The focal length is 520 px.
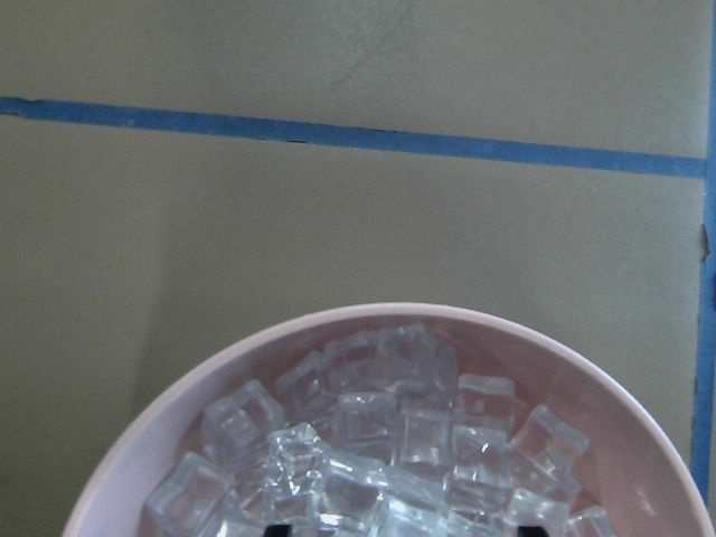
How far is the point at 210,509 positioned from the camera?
19.2 cm

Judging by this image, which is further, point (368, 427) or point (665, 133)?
point (665, 133)

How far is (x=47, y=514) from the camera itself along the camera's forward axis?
0.776ft

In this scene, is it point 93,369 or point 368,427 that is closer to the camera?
point 368,427

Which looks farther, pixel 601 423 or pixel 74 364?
pixel 74 364

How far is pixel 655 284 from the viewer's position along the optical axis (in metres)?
0.260

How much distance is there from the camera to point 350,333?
0.625 ft

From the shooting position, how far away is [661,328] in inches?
10.23

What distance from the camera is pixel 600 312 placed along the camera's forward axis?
258mm

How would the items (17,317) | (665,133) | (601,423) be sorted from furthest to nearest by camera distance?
(665,133) > (17,317) > (601,423)

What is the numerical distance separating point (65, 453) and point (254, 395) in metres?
0.108

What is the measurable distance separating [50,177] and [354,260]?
14.6cm

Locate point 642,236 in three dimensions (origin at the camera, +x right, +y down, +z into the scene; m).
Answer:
(0.142, -0.015, 0.260)

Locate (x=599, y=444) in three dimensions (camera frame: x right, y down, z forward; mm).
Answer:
(87, 65, 188)

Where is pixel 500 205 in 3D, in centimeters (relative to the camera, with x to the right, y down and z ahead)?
(7.0, -3.0, 25.5)

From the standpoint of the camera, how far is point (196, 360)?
0.797ft

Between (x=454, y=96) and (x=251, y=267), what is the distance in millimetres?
130

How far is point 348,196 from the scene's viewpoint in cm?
25.0

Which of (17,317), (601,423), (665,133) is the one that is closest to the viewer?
(601,423)

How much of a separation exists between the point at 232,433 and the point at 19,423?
11.6 centimetres

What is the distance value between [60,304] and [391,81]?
18.8 centimetres

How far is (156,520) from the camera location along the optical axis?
0.620ft

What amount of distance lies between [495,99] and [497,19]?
4.0cm
